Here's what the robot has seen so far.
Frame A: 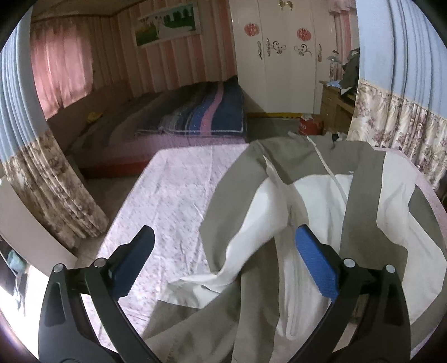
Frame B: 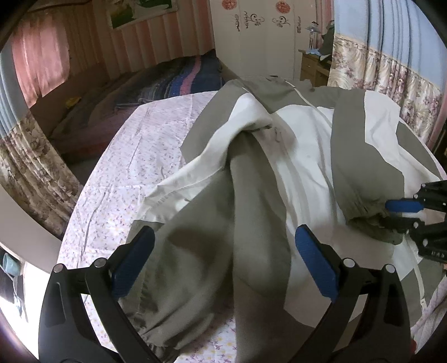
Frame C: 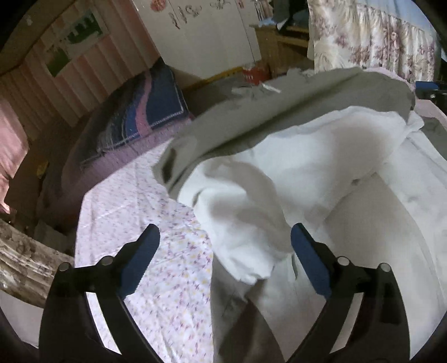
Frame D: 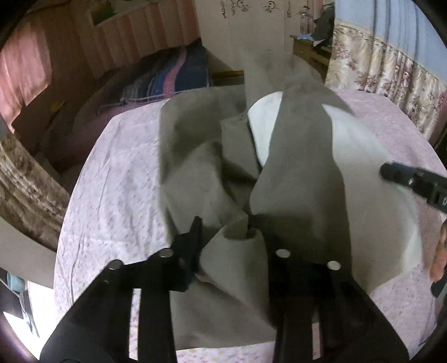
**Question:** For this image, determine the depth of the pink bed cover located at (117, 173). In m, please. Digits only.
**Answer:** 0.28

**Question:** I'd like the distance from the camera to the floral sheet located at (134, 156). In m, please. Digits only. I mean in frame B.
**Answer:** 0.32

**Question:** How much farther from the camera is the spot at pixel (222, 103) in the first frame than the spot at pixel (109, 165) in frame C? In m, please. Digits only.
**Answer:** 0.52

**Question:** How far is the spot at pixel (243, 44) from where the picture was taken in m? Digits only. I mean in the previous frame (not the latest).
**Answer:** 1.87

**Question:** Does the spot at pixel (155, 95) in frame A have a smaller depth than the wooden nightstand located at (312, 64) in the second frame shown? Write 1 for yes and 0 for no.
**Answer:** 0

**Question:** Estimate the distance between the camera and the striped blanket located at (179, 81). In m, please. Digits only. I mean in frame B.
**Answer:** 1.28

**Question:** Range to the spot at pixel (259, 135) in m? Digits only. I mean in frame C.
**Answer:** 0.20

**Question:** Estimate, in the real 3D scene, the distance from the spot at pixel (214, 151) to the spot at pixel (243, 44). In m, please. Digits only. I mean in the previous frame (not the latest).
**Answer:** 2.52

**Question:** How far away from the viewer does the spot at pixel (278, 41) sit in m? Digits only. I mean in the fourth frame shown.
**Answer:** 1.80

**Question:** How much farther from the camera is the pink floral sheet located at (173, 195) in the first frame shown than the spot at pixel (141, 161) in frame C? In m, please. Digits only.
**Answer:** 0.08

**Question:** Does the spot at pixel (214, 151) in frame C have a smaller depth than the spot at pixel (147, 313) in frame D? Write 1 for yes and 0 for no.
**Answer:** 0

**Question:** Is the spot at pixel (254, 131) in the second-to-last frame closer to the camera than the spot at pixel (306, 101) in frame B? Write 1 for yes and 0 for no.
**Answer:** 1

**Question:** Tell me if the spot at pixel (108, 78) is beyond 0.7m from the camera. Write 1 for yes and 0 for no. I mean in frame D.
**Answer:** 1

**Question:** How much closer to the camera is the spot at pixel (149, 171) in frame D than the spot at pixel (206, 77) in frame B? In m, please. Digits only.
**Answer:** 1.00

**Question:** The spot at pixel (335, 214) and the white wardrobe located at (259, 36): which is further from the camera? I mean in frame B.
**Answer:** white wardrobe located at (259, 36)

